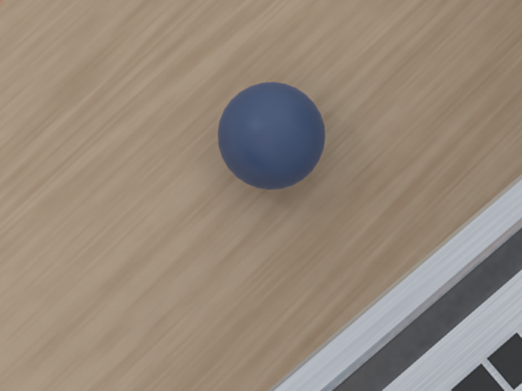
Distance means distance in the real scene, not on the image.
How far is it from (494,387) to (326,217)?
9.5cm

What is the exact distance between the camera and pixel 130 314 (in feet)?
1.408

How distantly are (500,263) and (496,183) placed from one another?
0.567ft

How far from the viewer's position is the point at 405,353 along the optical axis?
0.995ft

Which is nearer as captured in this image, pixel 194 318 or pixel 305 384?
pixel 305 384

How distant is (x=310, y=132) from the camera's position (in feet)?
1.328

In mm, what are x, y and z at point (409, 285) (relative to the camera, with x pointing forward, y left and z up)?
(219, -31, -19)

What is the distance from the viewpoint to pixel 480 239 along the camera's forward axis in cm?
22.1

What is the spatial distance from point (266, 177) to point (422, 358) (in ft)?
0.313

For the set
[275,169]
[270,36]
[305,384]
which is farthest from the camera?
[270,36]

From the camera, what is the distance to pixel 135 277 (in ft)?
1.416

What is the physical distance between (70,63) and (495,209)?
0.264 metres

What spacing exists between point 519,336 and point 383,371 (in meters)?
0.140

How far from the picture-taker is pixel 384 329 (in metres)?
0.217

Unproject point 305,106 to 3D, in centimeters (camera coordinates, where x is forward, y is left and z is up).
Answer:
(40.7, -1.7, 3.4)

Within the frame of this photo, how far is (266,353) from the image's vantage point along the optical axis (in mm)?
429

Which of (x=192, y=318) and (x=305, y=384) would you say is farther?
(x=192, y=318)

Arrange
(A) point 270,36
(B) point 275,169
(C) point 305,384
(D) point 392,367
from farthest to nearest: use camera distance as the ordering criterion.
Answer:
(A) point 270,36 → (B) point 275,169 → (D) point 392,367 → (C) point 305,384

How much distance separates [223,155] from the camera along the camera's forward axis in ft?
1.358

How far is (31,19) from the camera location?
0.447 m

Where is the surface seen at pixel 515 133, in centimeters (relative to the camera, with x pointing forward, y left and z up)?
(44.6, -10.7, 2.6)

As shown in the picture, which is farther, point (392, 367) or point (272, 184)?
point (272, 184)

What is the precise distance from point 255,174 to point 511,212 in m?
0.194
